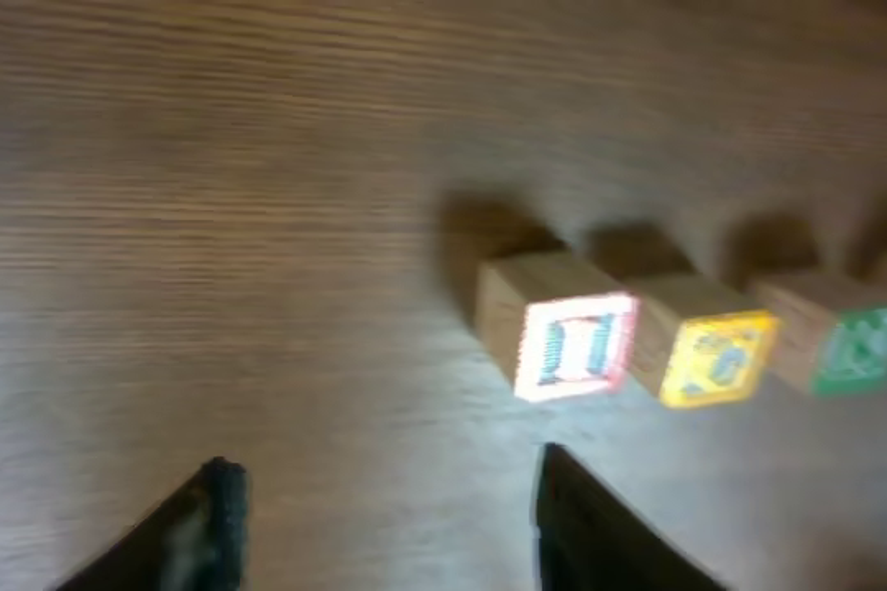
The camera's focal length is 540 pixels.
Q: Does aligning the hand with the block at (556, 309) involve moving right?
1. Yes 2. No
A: 1.
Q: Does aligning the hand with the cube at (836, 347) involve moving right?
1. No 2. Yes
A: 2.
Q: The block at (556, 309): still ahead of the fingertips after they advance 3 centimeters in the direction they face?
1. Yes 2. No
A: 1.
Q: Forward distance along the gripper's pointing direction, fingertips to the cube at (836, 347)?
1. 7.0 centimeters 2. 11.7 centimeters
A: 1.
